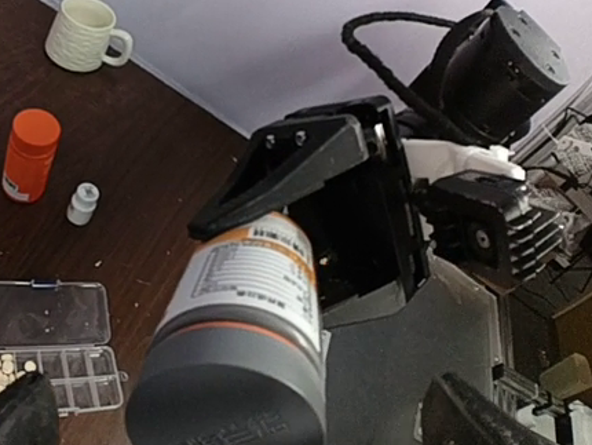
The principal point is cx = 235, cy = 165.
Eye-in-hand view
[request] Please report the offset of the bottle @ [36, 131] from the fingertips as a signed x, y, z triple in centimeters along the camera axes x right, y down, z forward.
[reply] (-20.8, -8.7, 35.4)
